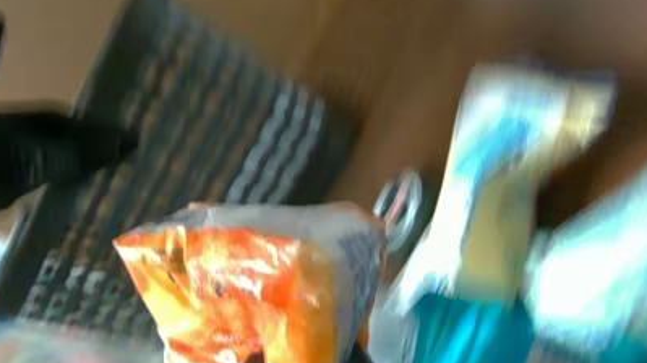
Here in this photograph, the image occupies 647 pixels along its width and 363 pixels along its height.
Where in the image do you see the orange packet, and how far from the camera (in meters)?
[253, 323], 0.086 meters

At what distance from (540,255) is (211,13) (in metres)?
0.76

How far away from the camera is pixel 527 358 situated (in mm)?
193

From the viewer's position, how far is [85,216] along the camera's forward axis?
0.50m

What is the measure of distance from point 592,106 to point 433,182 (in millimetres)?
183

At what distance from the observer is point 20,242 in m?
0.48

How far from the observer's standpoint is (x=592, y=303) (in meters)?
0.26

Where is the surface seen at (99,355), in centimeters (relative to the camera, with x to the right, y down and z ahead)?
(-44.3, 34.5, 99.9)

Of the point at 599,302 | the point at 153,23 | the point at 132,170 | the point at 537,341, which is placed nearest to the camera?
the point at 537,341

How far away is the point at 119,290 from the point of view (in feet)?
1.80

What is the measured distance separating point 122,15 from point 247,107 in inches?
5.70

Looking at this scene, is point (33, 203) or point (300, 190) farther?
point (300, 190)

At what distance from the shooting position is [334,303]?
0.08m

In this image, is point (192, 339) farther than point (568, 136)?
No

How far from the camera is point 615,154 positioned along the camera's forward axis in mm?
317

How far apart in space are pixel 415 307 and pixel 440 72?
1.199 feet

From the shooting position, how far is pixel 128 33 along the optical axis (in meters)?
0.45

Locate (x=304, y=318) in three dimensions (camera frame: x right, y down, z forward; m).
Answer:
(-0.003, 0.021, 0.079)
